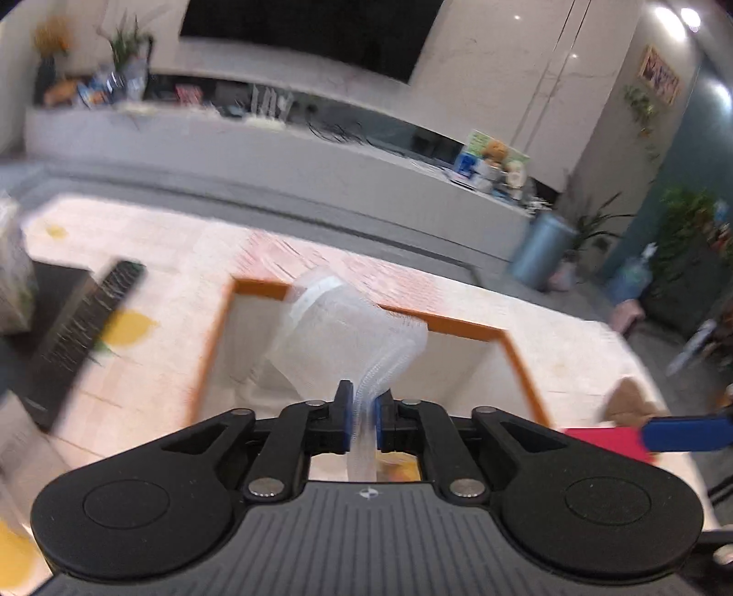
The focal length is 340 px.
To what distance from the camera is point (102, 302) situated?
0.875ft

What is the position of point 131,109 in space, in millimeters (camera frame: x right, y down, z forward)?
(-1173, -968, 1183)

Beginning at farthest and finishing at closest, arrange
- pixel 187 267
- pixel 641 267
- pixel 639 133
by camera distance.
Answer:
pixel 641 267 → pixel 639 133 → pixel 187 267

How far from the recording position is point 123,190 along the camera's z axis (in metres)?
1.182

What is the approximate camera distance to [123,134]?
4.066ft

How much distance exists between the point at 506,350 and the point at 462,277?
51.34 inches

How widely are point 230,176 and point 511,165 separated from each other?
148.2cm

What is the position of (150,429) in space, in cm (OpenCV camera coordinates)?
(-16.8, 9.5, 21.3)

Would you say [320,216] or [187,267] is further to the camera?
[320,216]

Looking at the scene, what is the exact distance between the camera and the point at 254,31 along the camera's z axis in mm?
1151

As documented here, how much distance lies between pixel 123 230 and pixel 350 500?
476 mm

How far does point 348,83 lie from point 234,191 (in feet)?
2.546

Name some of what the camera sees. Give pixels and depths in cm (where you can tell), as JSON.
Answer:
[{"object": "white foam net sleeve", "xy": [348, 330]}, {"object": "orange-rimmed box", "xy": [458, 323], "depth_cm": 25.4}]

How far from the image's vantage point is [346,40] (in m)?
1.228

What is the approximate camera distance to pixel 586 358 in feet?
1.714

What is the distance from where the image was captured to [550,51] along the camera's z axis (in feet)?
4.229

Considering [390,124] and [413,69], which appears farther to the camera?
[390,124]

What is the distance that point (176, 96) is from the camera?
4.511 feet
